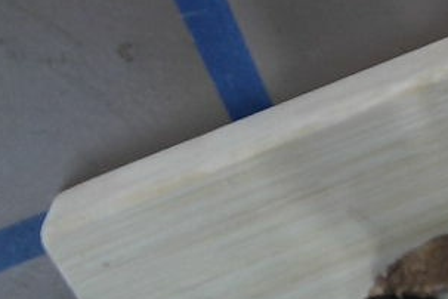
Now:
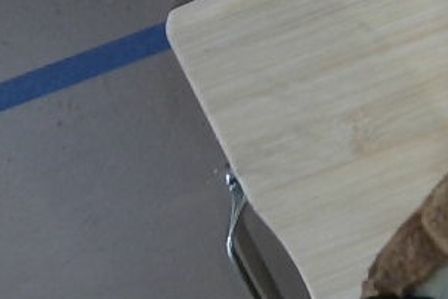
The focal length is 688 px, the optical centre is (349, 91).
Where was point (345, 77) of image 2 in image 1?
[329, 288]
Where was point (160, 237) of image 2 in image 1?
out of view
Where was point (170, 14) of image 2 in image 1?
[53, 205]
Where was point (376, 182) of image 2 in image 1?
out of view
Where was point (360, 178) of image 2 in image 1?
out of view
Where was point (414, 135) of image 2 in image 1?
out of view
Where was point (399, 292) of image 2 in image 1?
on the gripper
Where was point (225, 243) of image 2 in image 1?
out of view
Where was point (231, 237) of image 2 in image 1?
out of view
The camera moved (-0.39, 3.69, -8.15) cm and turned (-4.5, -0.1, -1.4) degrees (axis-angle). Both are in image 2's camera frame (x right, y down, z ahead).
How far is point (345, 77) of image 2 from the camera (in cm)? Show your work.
In image 1: (329, 288)
Lens distortion: small
With the camera's turn undone = (329, 288) rotated by (4.5, 0.1, 1.4) degrees = (327, 230)
Shift in y = 230 - 77 = 153 px
Pixels from centre = 230 - 91 = 139 px
Depth = (focal length × move down - pixels from centre × move ahead) / shift = (688 × 3.69 - 139 × (-8.15)) / 153 = (2538.72 - (-1132.85)) / 153 = 3671.57 / 153 = 24.0 cm
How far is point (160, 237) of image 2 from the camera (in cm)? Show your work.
In image 1: out of view, so can't triangulate
Depth ≈ 27.5 cm
